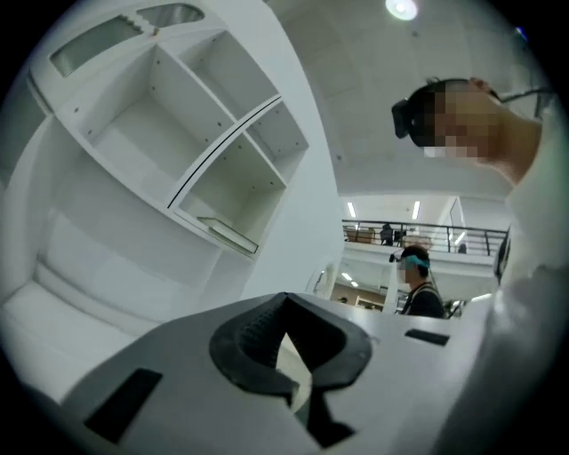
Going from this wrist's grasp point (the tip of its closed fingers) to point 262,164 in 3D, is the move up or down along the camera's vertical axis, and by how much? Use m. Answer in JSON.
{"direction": "up", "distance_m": 0.282}

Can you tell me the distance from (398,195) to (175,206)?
5697mm

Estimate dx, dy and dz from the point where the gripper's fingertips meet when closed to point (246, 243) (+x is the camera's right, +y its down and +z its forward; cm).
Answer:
(-12.4, -0.1, 28.8)

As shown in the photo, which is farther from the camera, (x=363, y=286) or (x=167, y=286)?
(x=363, y=286)

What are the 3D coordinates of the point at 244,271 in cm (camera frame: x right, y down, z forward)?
(-13.5, 15.2, 43.4)

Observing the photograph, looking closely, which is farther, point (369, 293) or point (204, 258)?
point (369, 293)

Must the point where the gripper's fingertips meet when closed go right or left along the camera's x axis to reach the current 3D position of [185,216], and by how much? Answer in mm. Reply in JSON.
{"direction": "left", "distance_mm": 243}

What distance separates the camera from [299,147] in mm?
666

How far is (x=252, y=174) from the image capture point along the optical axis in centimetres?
53.9

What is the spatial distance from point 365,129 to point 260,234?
4.79 meters

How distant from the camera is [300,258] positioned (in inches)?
42.23

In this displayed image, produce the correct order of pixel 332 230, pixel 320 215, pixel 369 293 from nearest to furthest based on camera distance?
pixel 320 215, pixel 332 230, pixel 369 293

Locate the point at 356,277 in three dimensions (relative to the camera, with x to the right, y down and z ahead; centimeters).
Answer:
(305.9, 218.9, 516.4)

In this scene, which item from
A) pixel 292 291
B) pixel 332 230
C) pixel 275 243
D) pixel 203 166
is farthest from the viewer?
pixel 332 230

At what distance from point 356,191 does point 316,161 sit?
4239 millimetres

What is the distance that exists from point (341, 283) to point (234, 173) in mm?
6589

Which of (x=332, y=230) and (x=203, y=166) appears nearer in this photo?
(x=203, y=166)

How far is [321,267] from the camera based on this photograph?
1384mm

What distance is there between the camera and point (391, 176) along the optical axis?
3795 mm

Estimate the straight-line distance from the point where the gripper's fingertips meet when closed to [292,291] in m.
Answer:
1.02

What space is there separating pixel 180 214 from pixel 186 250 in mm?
290

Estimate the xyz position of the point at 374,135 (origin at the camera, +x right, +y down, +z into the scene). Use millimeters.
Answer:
(2777, -2827, 3209)

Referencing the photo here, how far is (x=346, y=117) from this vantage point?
3.16 metres

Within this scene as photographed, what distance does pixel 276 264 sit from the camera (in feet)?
2.82

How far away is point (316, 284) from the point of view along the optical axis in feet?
4.24

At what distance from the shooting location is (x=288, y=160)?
2.164 feet

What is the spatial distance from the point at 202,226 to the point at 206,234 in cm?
2.4
